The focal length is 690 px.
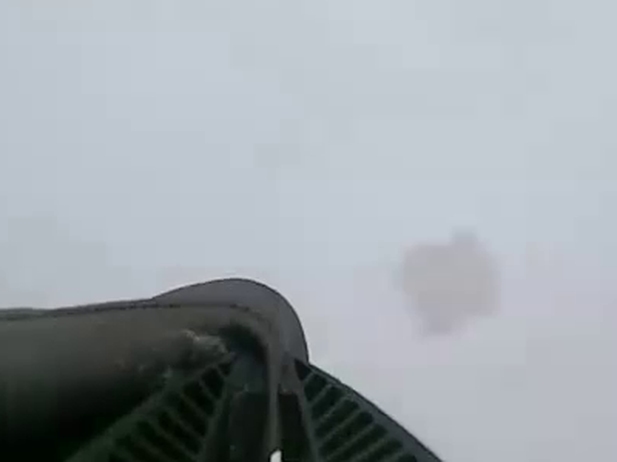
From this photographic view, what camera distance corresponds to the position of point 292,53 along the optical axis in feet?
1.478

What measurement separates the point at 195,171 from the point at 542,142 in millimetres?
226

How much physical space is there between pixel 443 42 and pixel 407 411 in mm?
246

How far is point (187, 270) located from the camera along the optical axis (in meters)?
0.482

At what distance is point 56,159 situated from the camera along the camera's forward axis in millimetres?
495

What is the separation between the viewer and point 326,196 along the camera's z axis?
0.461m

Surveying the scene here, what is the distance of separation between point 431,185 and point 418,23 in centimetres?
10.1

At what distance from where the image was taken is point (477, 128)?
0.436 meters

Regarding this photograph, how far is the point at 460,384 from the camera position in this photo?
0.464 meters

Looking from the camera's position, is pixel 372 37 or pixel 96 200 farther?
pixel 96 200

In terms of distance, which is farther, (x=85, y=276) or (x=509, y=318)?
(x=85, y=276)

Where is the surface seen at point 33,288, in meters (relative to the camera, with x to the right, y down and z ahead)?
(-0.203, 0.043, 0.516)

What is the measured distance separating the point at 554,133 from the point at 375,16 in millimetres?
133

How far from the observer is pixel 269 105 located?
1.506ft

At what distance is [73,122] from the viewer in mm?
487

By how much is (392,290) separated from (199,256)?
13.4 centimetres

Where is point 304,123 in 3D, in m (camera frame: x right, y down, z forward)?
(-0.003, -0.070, 0.456)

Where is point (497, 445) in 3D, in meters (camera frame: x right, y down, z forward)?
(0.127, 0.144, 0.463)

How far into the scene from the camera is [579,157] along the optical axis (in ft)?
1.403

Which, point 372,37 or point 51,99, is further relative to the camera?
point 51,99

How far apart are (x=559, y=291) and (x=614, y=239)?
4.7cm
